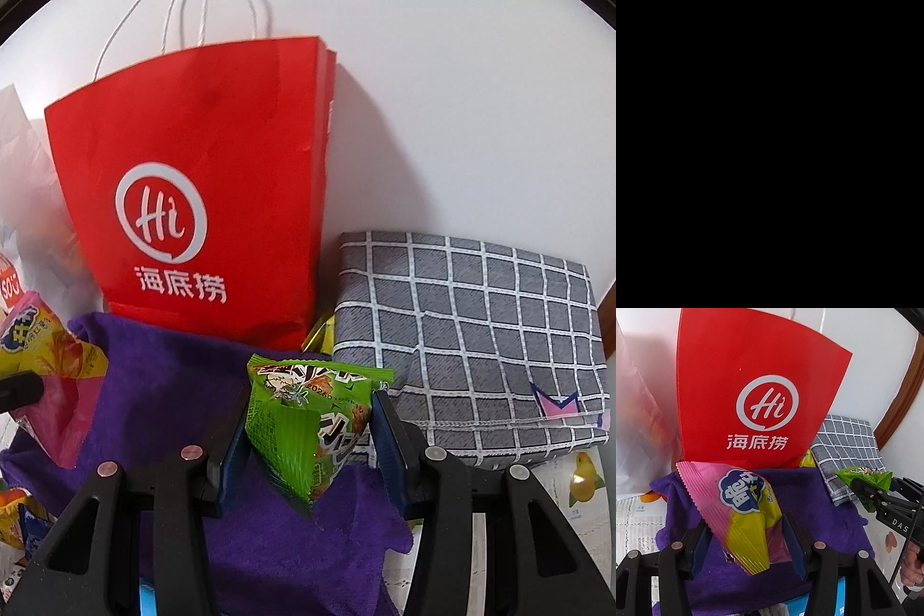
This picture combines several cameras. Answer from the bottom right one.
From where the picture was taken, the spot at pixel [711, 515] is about 3.5in away.
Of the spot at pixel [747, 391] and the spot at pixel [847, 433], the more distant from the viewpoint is the spot at pixel [847, 433].
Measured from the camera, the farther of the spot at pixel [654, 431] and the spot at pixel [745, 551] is the spot at pixel [654, 431].
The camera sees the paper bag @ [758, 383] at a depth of 6.4in.
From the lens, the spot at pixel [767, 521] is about 4.2in away.
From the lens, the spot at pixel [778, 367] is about 6.2in away.
